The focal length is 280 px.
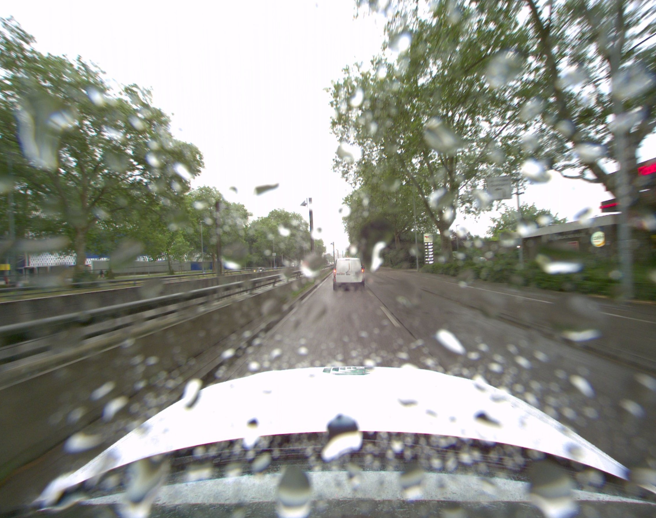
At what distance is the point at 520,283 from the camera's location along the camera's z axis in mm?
12855

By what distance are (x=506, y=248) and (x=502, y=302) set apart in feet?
100

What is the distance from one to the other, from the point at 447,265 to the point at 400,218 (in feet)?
86.9

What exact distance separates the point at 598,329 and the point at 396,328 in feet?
12.5

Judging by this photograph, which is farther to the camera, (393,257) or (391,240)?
(391,240)

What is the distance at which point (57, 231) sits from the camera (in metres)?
34.9

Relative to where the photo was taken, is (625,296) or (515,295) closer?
(625,296)

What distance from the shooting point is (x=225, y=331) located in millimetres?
5462

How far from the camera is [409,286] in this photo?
17610 millimetres

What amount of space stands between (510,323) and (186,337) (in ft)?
23.1

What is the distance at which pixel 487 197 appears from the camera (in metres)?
14.1

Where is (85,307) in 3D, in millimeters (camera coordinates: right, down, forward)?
(-9370, 1844, 11464)

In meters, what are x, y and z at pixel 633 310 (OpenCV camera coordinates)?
(7.48, 1.25, 6.48)

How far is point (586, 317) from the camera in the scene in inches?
242

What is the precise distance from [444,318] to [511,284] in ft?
28.7

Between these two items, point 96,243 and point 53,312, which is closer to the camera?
point 53,312

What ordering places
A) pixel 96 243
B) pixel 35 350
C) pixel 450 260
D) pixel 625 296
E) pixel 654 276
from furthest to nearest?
1. pixel 96 243
2. pixel 450 260
3. pixel 35 350
4. pixel 625 296
5. pixel 654 276

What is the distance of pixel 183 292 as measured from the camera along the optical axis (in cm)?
1806

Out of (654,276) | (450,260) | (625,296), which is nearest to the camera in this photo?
(654,276)

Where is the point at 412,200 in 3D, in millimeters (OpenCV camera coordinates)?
(12094, -8164, 39257)

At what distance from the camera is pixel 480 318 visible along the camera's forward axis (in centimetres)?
731

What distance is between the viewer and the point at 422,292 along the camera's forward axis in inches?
525

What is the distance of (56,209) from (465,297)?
1671 inches
